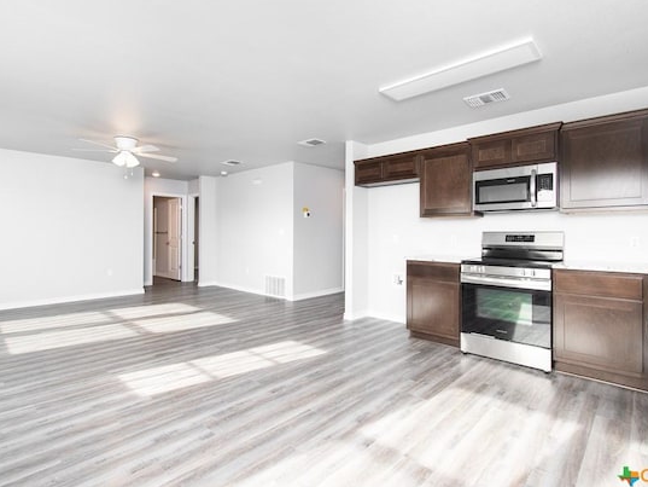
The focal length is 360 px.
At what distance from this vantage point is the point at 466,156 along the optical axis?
12.9 feet

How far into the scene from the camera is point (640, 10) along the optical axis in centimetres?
205

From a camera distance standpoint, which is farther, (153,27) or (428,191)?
(428,191)

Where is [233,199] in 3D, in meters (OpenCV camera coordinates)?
(-2.01, -0.97, 8.13)

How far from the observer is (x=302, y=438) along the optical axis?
2172 mm

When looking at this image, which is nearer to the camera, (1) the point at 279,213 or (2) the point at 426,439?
(2) the point at 426,439

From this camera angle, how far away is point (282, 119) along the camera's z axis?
166 inches

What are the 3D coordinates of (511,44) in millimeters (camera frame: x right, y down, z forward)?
(1301, -1382, 2455)

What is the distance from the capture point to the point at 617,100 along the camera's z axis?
321 cm

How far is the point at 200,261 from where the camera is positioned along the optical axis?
333 inches

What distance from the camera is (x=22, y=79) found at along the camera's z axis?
3.18 meters

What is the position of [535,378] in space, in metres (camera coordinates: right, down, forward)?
(1.82, 1.16, 3.03)

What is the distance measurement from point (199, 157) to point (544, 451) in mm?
6235

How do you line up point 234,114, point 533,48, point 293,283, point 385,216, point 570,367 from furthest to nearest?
1. point 293,283
2. point 385,216
3. point 234,114
4. point 570,367
5. point 533,48

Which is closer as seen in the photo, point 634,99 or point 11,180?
point 634,99

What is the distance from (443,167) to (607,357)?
7.81 ft

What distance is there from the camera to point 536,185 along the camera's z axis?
337 centimetres

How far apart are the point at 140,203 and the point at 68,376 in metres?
4.88

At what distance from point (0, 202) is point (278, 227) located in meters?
4.41

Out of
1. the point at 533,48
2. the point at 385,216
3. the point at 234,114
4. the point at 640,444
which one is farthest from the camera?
the point at 385,216

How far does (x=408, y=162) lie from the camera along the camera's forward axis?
4.41 meters

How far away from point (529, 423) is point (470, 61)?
2.58 metres

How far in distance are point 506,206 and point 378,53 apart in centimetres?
202
